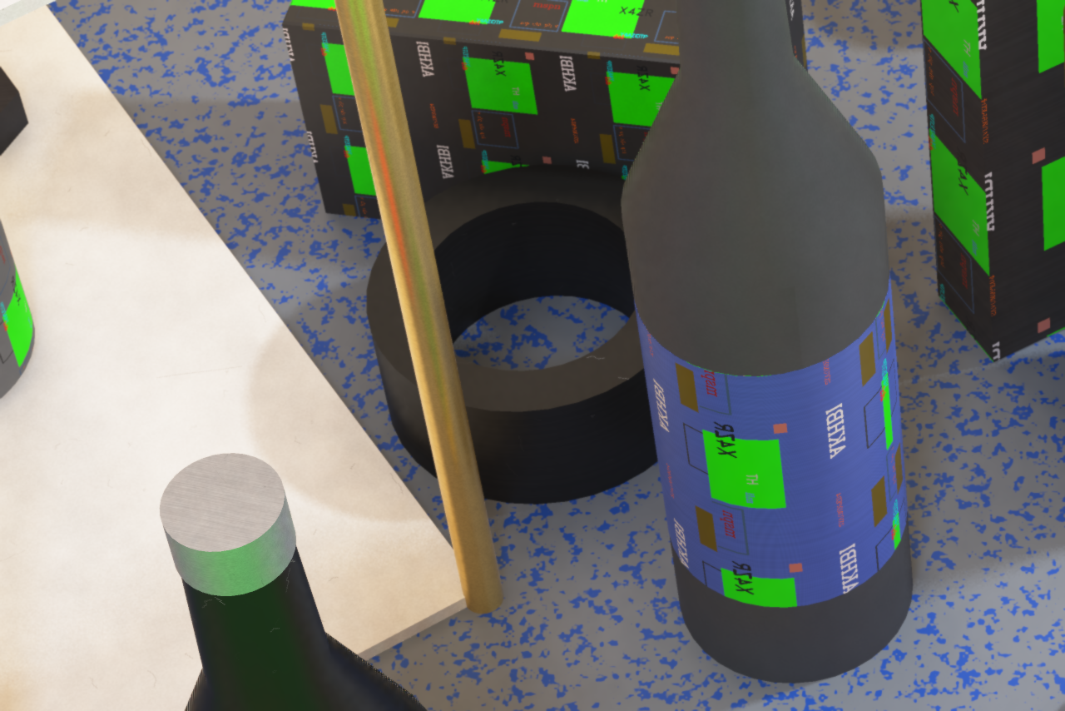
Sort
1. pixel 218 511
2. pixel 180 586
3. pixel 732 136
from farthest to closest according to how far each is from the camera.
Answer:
pixel 180 586
pixel 732 136
pixel 218 511

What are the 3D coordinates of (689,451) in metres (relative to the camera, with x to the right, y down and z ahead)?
(0.047, 0.029, 1.164)

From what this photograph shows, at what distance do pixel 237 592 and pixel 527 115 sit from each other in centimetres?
43.7

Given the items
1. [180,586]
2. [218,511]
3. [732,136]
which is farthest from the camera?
[180,586]

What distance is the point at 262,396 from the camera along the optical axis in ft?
4.379

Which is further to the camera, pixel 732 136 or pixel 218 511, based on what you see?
pixel 732 136

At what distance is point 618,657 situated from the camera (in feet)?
4.100

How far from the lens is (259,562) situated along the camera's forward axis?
0.914m

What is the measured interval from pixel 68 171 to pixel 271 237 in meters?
0.085

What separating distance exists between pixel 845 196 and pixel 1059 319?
236 millimetres

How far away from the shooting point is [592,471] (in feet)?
4.221

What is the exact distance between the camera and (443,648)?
1.261m

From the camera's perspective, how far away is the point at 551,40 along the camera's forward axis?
1.302m

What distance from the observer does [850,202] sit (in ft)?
3.604

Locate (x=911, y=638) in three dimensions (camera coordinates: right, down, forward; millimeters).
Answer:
(121, 90, 1241)

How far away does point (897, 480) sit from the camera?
3.925ft

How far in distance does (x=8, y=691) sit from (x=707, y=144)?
0.332m

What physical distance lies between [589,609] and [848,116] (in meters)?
0.235

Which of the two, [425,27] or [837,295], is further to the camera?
[425,27]

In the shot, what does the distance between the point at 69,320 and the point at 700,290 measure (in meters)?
0.342

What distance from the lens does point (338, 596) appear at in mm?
1273

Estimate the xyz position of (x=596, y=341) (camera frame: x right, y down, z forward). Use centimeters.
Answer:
(2.2, -0.5, 134.0)

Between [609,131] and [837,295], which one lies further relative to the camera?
[609,131]
